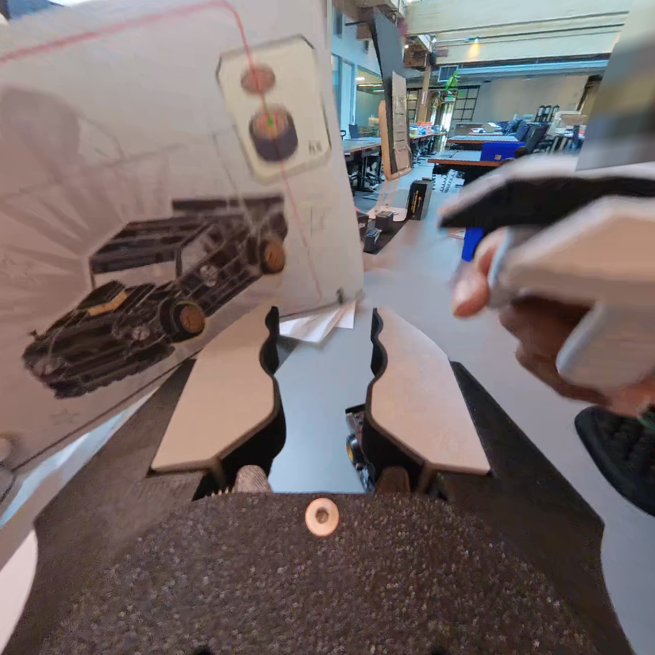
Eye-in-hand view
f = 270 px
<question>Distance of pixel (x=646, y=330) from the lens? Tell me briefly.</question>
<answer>Looking through the camera, pixel (x=646, y=330) is about 7.0 centimeters away.</answer>
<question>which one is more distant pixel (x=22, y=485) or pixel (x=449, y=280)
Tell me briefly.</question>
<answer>In this photo, of pixel (x=22, y=485) and pixel (x=449, y=280), the more distant one is pixel (x=449, y=280).</answer>
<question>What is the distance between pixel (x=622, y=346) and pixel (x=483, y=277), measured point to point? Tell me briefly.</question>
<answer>Between pixel (x=622, y=346) and pixel (x=483, y=277), the distance is 4.7 centimeters.</answer>
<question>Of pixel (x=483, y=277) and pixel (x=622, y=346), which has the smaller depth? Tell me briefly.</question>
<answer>Looking at pixel (x=483, y=277) and pixel (x=622, y=346), the camera sits closer to pixel (x=622, y=346).</answer>
